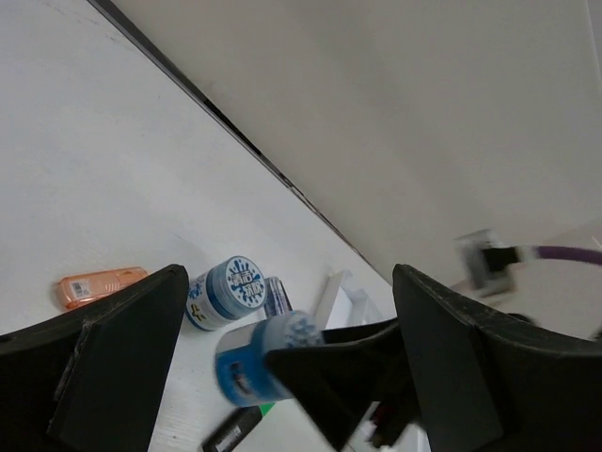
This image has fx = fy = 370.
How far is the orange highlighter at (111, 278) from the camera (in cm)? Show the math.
Actual span ≈ 8.1 cm
Opposite edges: (59, 296), (142, 268)
Span in pixels = √((142 - 59)² + (296 - 268)²) = 88 px
Depth = focal length · actual span / span in pixels = 370 · 8.1 / 88 = 34.1 cm
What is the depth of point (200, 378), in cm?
38.2
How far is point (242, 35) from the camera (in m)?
0.58
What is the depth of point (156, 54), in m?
0.59
